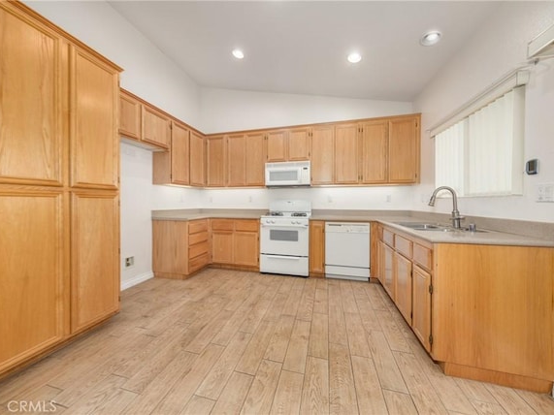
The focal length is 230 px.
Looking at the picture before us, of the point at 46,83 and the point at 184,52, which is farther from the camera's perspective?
the point at 184,52

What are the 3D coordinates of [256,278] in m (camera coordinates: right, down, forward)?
(-0.31, 1.09, 3.42)

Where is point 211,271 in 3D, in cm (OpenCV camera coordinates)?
(-111, 107, 377)

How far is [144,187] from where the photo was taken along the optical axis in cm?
319

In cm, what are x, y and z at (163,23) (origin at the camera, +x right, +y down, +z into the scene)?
(-136, -221, 269)

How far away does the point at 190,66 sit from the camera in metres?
3.61

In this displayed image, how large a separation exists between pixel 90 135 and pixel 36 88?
408 mm

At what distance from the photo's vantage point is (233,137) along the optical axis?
13.4ft

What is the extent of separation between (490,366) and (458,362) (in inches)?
6.6

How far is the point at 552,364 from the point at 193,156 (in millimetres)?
4330

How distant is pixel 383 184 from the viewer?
3.61 metres

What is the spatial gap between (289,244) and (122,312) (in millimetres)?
2220

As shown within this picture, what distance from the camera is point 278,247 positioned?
3571 mm

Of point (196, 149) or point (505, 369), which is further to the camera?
point (196, 149)

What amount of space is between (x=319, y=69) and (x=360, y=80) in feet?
2.00

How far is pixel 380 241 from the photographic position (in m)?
3.06

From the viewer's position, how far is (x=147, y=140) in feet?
9.40

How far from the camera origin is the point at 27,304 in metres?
1.45

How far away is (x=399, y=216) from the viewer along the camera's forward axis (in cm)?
365

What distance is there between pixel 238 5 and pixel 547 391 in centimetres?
372

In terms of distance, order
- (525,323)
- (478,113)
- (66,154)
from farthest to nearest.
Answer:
(478,113) → (66,154) → (525,323)

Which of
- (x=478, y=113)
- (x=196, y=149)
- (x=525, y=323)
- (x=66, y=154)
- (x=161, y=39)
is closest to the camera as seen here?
(x=525, y=323)

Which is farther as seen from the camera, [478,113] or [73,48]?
[478,113]
